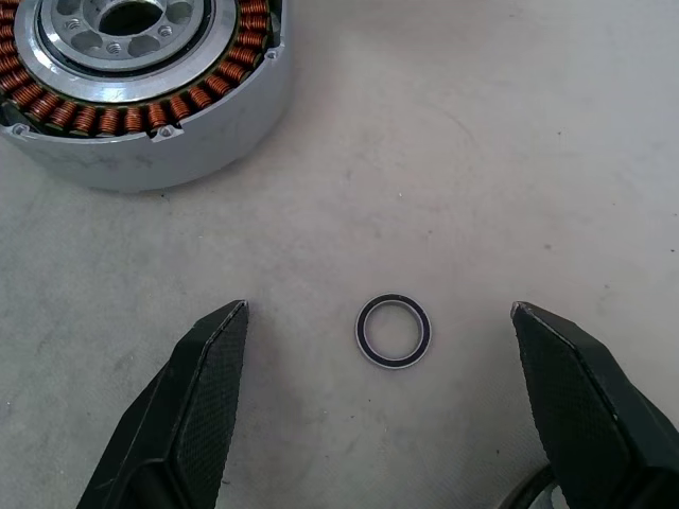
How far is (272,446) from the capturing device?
10.1 centimetres

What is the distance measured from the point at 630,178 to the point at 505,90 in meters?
0.05

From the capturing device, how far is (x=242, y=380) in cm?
10.5

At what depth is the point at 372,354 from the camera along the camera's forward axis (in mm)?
108

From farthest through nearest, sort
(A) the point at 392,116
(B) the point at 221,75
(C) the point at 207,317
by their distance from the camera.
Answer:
(A) the point at 392,116, (B) the point at 221,75, (C) the point at 207,317

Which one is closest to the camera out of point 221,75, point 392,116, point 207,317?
point 207,317

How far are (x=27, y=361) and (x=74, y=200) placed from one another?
0.147 feet

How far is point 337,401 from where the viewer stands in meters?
0.10

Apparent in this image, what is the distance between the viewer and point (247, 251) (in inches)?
4.58

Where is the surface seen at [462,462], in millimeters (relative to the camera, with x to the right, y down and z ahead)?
(31, 51, 102)

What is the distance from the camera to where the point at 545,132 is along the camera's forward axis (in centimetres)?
13.5

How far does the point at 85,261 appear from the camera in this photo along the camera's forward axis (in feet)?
0.37

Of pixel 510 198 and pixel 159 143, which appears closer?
pixel 159 143

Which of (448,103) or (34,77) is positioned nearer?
(34,77)

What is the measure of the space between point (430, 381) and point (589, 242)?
0.07 meters

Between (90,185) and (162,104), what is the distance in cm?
3.0

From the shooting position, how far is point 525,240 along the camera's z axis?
0.12m

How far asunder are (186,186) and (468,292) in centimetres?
8.6

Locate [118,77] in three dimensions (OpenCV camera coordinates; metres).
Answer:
(-0.056, -0.046, 0.107)

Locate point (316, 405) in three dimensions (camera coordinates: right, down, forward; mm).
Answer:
(-4, 38, 104)

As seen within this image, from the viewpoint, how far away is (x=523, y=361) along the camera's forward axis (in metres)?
0.09

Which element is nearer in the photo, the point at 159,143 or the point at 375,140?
the point at 159,143
